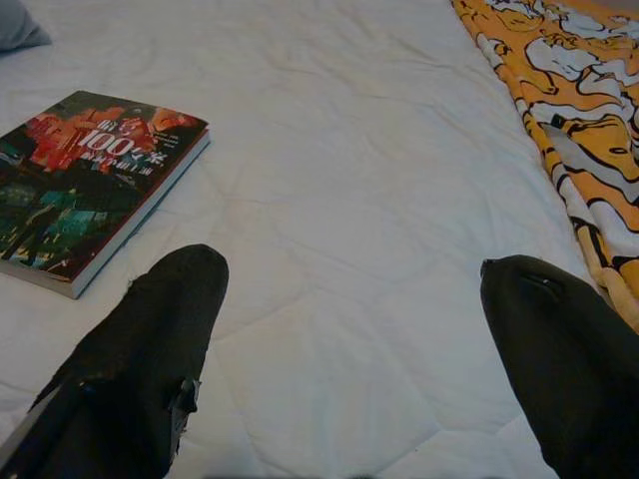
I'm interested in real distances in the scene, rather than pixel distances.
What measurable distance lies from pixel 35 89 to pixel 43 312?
283mm

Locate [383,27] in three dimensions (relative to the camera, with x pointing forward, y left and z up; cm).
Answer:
(74.2, -11.1, 40.0)

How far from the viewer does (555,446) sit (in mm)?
74

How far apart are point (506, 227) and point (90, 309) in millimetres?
375

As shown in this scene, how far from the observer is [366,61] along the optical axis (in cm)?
62.8

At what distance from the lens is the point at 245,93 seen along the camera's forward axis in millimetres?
499

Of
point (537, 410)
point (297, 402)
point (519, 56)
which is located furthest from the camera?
point (519, 56)

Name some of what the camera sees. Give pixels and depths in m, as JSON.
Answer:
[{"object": "book", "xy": [89, 186], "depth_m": 0.327}]

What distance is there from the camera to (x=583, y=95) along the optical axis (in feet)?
2.113

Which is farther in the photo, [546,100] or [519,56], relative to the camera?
[519,56]

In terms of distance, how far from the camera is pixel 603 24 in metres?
0.979

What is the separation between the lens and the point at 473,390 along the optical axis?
0.295 m

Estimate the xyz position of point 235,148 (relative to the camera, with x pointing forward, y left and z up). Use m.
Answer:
(0.421, 0.091, 0.100)

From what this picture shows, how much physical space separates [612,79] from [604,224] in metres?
0.424

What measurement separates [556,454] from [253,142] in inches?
15.98

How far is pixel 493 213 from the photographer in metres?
0.423

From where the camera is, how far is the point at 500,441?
28.1 cm

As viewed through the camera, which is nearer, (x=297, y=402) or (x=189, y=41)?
(x=297, y=402)
